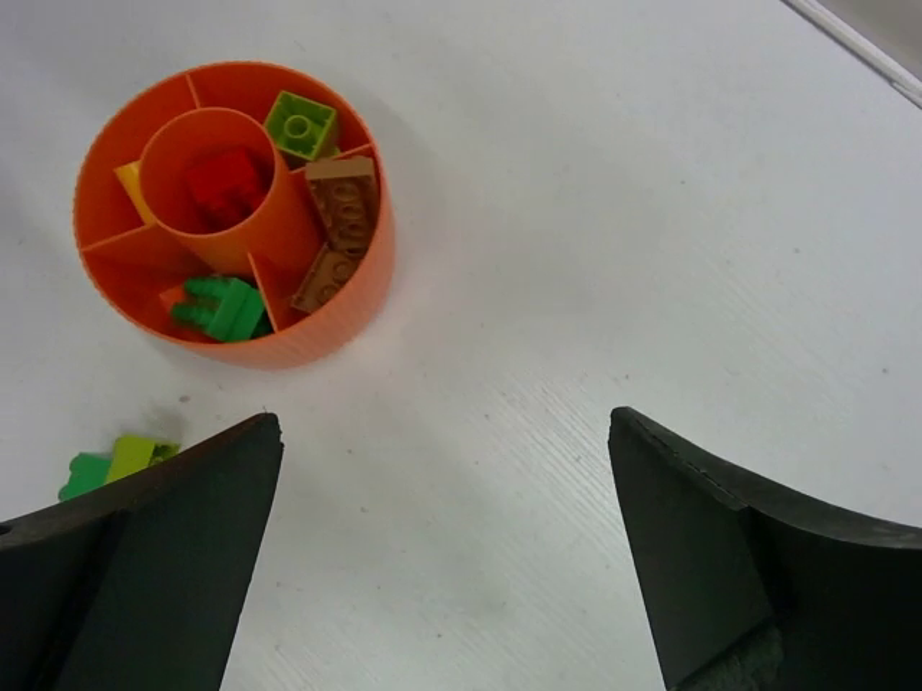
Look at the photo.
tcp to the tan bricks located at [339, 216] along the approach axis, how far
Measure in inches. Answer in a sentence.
Along the gripper's pointing direction, the tan bricks located at [339, 216] lie ahead of the fingertips by 6.5 inches.

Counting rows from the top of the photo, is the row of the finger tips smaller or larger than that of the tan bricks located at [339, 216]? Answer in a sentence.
The row number is larger for the finger tips.

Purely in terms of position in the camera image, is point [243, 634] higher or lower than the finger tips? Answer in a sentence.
In the camera image, point [243, 634] appears lower than the finger tips.

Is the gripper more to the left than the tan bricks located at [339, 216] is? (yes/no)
no

